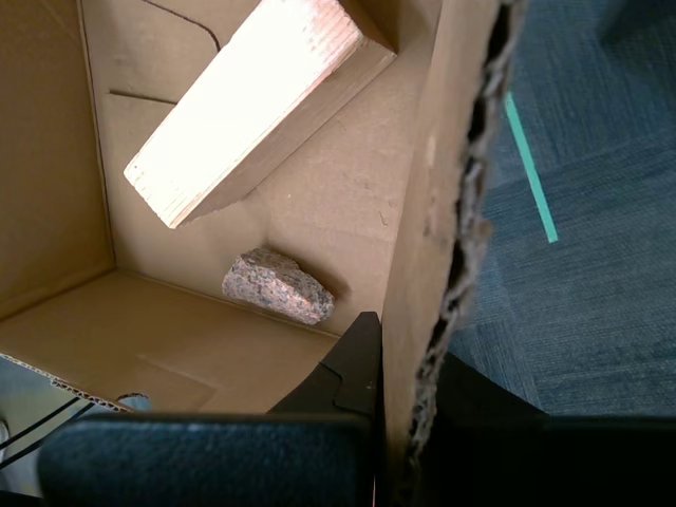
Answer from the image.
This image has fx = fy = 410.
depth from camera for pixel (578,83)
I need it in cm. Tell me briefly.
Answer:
The camera sees pixel (578,83) at a depth of 18.9 cm.
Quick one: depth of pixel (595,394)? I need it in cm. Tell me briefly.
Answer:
From the viewpoint of this photo, pixel (595,394) is 23.1 cm away.
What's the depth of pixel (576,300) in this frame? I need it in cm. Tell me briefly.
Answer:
Relative to the camera, pixel (576,300) sits at a depth of 22.0 cm.
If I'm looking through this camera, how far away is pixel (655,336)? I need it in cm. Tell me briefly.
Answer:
Pixel (655,336) is at a depth of 21.1 cm.
